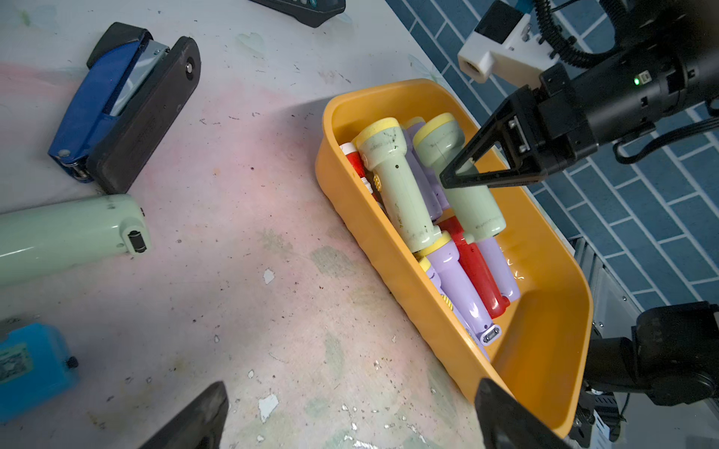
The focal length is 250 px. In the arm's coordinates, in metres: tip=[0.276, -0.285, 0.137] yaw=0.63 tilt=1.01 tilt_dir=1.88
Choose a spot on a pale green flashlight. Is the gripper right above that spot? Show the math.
Pale green flashlight: at (467, 195)
Going straight down, the gripper lands at: (277, 379)
Error right in the picture ~ 0.149 m
Error up in the picture ~ 0.154 m
Picture right, in the arm's axes = (cos(yaw), sin(yaw)) = (cos(0.63), sin(0.63)) = (0.808, 0.589)
Picture up, in the arm's axes = (-sin(yaw), cos(yaw)) = (-0.589, 0.808)
Move = error right * picture right + error up * picture up = 0.149 * (0.808, 0.589) + 0.154 * (-0.589, 0.808) = (0.030, 0.212) m
Target = tip + move = (0.276, -0.285) + (0.030, 0.212) = (0.306, -0.073) m
Distance to move = sqrt(0.030**2 + 0.212**2) = 0.214 m
Lined up (within 0.02 m)? 0.214 >= 0.02, so no
